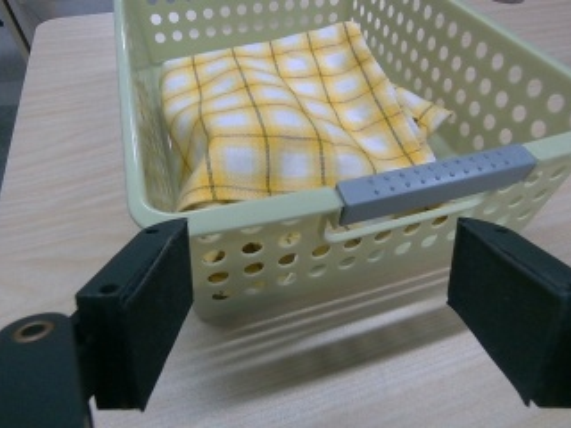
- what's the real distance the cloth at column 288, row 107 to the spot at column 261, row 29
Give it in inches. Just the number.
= 7.3
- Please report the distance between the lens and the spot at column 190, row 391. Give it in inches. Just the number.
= 6.5
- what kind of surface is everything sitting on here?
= It's a light tabletop with a wood-grain look.
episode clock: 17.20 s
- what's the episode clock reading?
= The episode clock reads 17.20 s.
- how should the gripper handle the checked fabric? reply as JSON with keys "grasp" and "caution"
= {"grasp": "pinch a raised fold from above and lift slowly", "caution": "avoid catching the fingers on the container's rim"}
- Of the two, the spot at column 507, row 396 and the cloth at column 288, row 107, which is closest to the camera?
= spot at column 507, row 396
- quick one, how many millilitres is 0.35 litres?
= 0.35 litres is 350 millilitres.
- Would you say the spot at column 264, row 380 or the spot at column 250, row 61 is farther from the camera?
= spot at column 250, row 61
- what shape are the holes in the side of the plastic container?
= The holes are round to oval.
